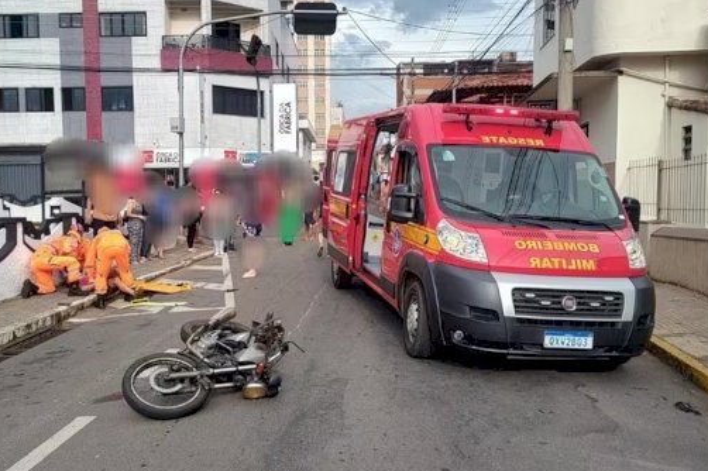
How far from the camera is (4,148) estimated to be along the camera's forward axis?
37137 millimetres

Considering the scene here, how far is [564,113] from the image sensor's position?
26.3 feet

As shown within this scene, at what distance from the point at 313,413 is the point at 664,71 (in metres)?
17.0

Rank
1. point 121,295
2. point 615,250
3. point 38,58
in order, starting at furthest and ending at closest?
point 38,58
point 121,295
point 615,250

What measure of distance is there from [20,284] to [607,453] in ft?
29.7

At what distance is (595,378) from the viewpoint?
6.81 m

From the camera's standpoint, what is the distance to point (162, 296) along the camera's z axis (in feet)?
37.9

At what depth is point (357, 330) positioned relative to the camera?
8.68 meters

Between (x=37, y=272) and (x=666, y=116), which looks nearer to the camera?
(x=37, y=272)

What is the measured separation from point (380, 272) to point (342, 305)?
1.75 metres

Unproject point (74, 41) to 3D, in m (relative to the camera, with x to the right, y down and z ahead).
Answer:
(-14.74, -10.22, 37.27)

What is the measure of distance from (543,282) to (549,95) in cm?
1783

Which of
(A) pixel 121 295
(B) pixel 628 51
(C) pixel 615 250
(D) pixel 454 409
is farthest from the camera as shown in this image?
(B) pixel 628 51

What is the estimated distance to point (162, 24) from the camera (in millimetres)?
37247

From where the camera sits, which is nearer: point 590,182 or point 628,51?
point 590,182

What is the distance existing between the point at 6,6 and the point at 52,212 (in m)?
27.6

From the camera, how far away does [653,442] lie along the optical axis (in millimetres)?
5223

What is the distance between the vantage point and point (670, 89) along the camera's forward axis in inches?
764

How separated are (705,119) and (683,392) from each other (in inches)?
491

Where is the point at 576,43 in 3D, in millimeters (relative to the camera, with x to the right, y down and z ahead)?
(5991, -5227, 20290)

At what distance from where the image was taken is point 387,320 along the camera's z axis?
931cm

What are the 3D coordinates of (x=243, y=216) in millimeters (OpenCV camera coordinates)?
(-3297, -567, 21413)

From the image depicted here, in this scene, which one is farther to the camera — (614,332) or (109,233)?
(109,233)
